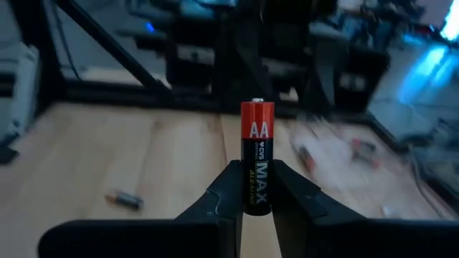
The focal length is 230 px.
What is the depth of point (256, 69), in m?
0.150
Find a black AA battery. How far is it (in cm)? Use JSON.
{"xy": [257, 161], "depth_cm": 9.3}
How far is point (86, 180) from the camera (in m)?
0.325
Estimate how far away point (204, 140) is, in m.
0.443
